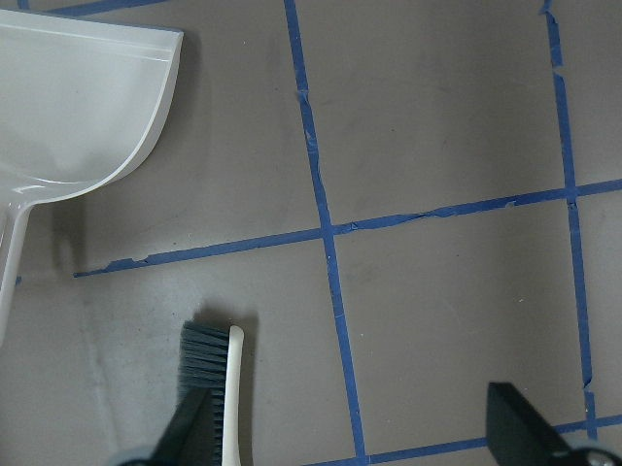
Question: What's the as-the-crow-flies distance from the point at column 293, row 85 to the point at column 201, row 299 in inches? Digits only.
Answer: 8.8

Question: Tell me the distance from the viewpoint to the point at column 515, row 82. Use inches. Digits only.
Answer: 16.6

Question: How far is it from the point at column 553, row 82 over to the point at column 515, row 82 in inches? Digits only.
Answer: 1.4

